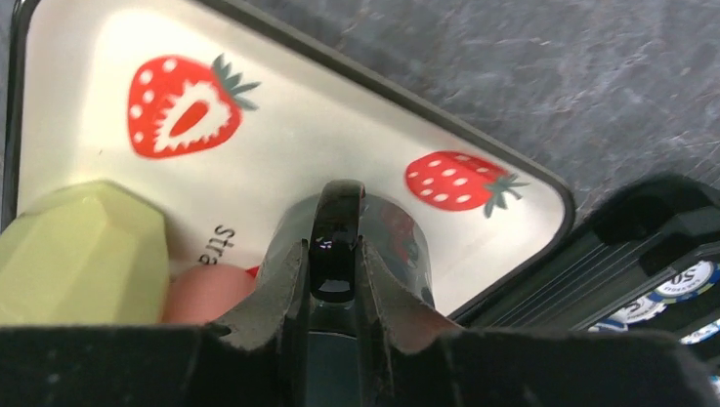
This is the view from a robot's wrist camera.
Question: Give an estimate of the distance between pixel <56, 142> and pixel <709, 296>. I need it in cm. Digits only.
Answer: 33.8

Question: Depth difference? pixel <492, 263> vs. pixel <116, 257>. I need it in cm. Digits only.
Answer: 8.0

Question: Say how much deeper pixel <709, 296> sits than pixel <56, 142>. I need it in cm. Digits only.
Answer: 5.1

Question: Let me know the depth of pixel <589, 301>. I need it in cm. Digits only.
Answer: 23.7

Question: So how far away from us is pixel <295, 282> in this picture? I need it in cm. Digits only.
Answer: 9.9

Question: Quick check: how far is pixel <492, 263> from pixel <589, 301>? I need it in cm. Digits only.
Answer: 5.4

